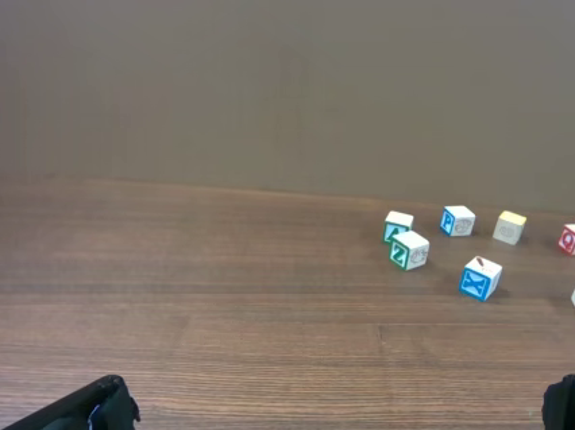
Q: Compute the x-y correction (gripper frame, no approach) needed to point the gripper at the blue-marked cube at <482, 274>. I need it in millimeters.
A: Move the gripper 134mm to the right and 144mm down.
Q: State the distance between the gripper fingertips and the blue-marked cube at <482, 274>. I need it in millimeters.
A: 361mm away.
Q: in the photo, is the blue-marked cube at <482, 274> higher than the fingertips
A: Yes.
